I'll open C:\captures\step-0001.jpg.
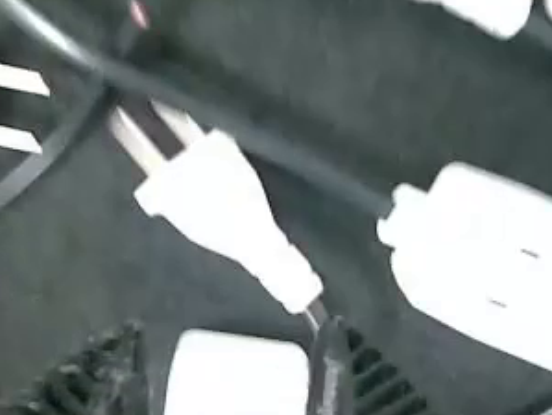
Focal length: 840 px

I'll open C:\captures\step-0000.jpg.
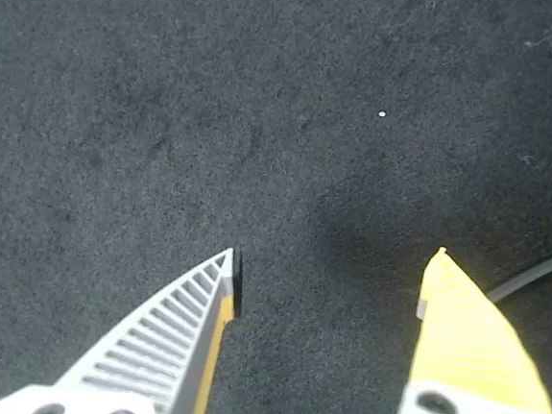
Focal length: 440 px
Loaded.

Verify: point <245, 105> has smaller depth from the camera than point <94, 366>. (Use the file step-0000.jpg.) Nope
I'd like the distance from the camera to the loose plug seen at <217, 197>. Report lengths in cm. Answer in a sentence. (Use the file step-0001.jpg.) The camera sees the loose plug seen at <217, 197> at a depth of 16 cm.
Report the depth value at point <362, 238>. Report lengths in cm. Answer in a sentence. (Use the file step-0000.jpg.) The estimated depth of point <362, 238> from the camera is 16 cm.
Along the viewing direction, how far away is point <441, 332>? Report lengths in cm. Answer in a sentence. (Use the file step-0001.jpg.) The camera sees point <441, 332> at a depth of 19 cm.
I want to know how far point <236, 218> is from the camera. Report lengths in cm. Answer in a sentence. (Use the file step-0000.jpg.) The estimated depth of point <236, 218> from the camera is 17 cm.
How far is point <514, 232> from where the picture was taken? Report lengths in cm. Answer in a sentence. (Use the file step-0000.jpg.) The distance between the lens and point <514, 232> is 15 cm.
